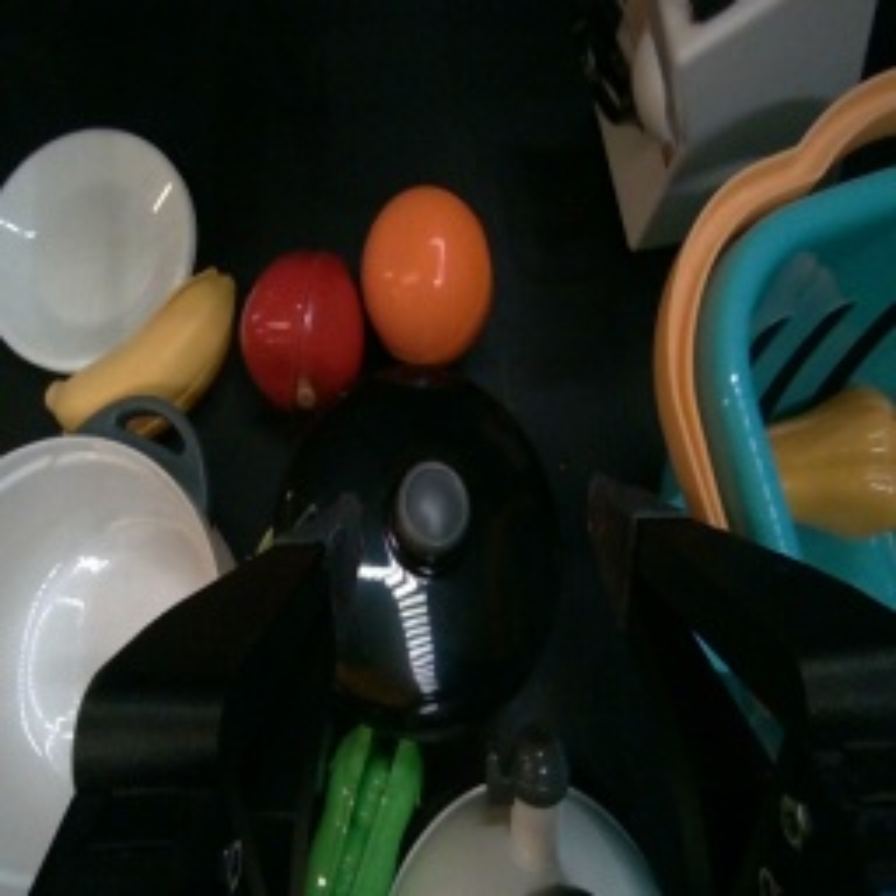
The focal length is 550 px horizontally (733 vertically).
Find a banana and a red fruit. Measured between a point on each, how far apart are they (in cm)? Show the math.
Banana: pixel (155, 344), depth ≈ 23.2 cm
Red fruit: pixel (302, 323), depth ≈ 21.4 cm
Difference across the image ≈ 6.8 cm
Depth difference = 23.2 - 21.4 = 1.8 cm
Total distance = √(difference across the image² + depth difference²) = √(6.8² + 1.8²) = 7.0 cm
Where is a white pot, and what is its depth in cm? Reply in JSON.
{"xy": [64, 687], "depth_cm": 21.1}
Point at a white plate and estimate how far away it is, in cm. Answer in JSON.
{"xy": [92, 211], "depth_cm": 26.4}
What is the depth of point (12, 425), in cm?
24.4
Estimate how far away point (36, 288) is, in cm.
25.3
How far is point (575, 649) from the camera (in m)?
0.236
